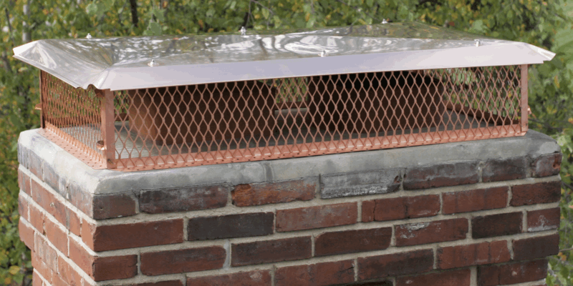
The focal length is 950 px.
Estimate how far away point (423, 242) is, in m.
2.314
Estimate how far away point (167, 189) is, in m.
2.126
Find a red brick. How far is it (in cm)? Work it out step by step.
Location: (132, 234)
Edge pixels: (82, 238), (183, 231)
Apparent size = √((183 - 82)² + (238 - 231)²) = 101 px
Actual size ≈ 22.6 cm
Depth = focal length × actual size / apparent size = 950 × 22.6 / 101 = 212.6 cm
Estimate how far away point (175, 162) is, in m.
2.159
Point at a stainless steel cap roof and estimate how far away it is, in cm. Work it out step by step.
Location: (267, 56)
Edge pixels: (18, 56), (551, 52)
Apparent size = √((551 - 18)² + (56 - 52)²) = 533 px
Actual size ≈ 126.7 cm
Depth = focal length × actual size / apparent size = 950 × 126.7 / 533 = 225.8 cm
